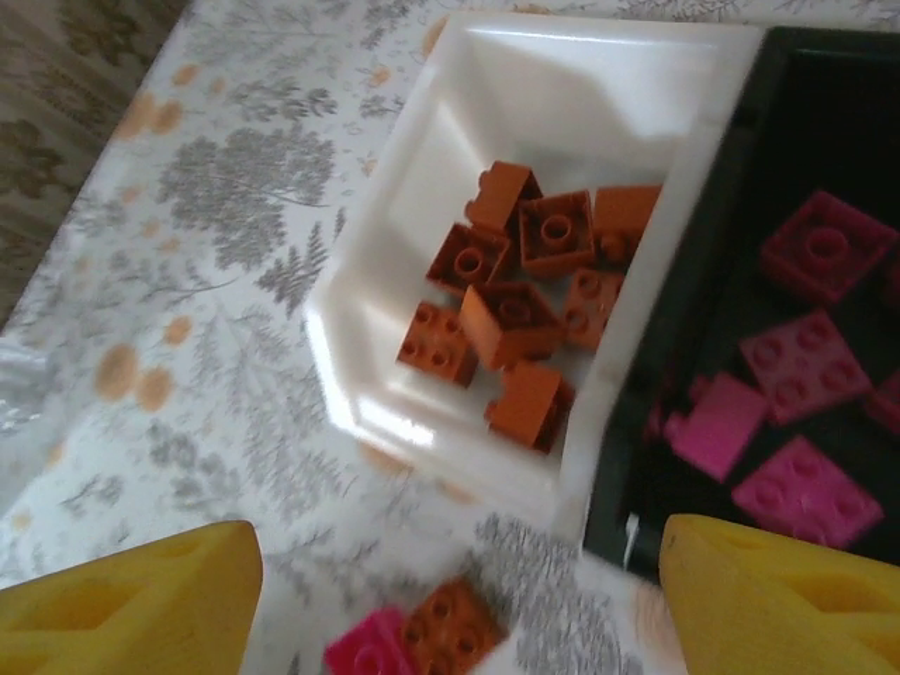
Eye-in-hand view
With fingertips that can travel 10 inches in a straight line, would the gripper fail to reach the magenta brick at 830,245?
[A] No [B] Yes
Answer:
A
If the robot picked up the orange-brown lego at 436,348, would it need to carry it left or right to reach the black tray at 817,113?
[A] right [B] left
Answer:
A
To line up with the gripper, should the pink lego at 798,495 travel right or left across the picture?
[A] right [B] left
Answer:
B
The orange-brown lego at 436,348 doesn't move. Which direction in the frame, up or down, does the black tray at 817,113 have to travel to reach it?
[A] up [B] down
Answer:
B
